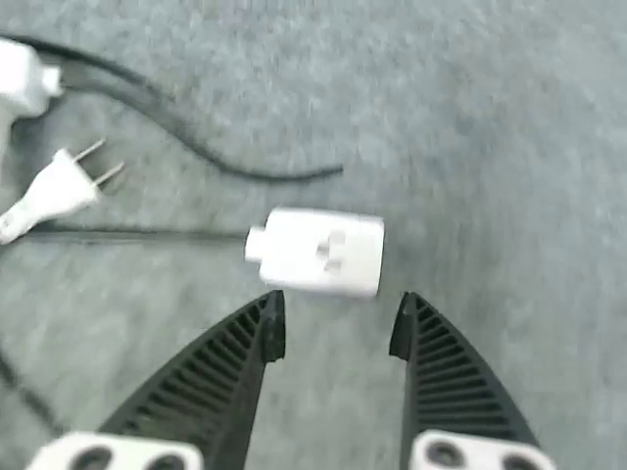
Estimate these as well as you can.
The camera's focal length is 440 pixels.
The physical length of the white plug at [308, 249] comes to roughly 58 millimetres.
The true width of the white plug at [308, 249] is 33 millimetres.
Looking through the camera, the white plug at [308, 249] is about 186 millimetres away.
